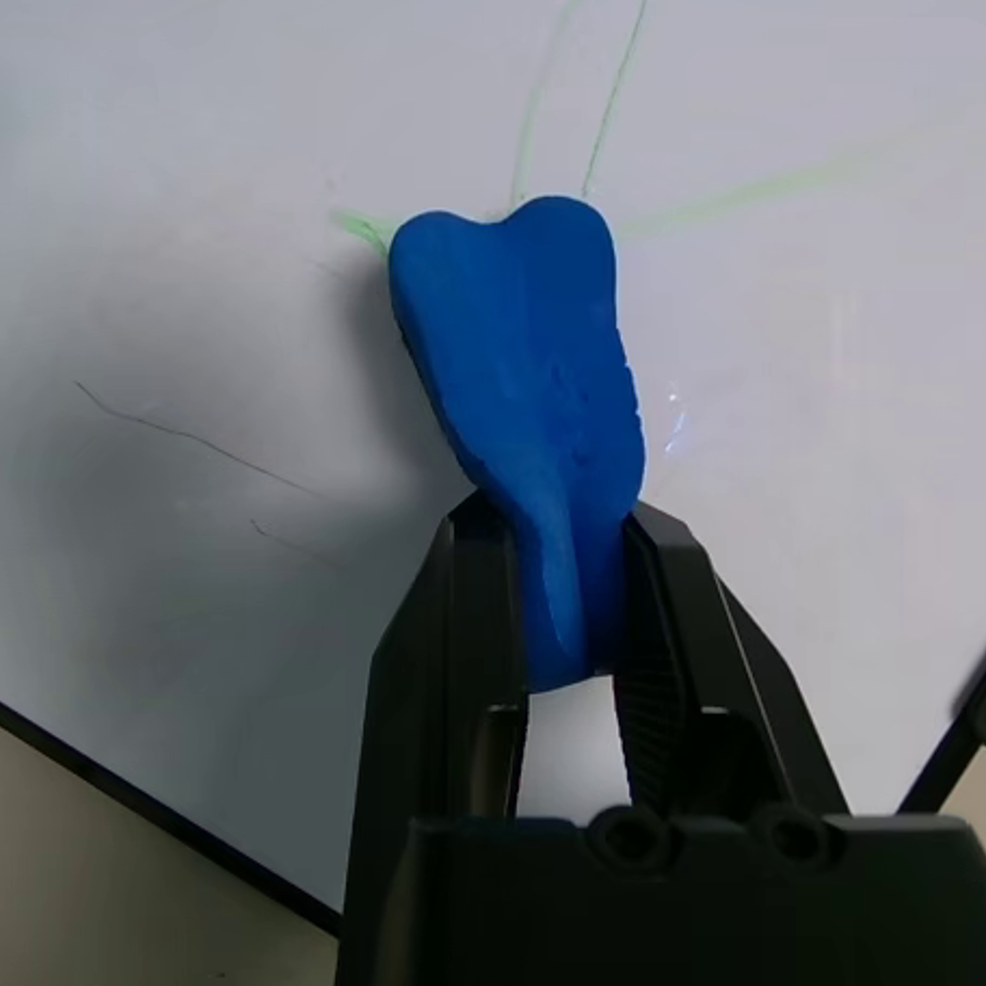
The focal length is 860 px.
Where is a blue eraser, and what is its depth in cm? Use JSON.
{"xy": [502, 303], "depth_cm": 12.6}
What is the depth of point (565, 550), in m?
0.115
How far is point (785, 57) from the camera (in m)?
0.161
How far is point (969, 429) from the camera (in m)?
0.156
